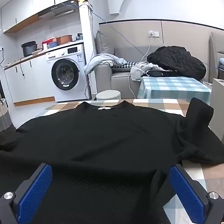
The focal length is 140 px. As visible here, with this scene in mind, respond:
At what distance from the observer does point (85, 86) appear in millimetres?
2129

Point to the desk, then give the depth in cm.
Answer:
(217,181), 19.1 cm

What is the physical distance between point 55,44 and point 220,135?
7.720ft

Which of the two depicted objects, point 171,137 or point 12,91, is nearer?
point 171,137

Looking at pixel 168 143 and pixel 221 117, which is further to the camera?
pixel 221 117

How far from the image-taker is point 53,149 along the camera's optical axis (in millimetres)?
327

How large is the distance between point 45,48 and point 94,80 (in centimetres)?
102.3

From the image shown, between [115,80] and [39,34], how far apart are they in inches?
68.17

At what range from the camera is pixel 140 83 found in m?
1.788

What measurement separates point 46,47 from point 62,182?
232.1 centimetres

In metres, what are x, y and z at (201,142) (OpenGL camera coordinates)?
(0.219, -0.069, -0.286)

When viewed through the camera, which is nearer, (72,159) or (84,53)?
(72,159)

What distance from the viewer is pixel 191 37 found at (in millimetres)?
2064

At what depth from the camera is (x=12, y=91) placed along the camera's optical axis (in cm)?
234.0

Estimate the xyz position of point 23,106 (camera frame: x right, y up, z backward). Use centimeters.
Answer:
(-182.4, 16.9, -251.4)

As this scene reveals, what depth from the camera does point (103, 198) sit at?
0.197m

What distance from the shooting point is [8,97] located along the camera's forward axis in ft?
7.543

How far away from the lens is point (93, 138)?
14.27 inches
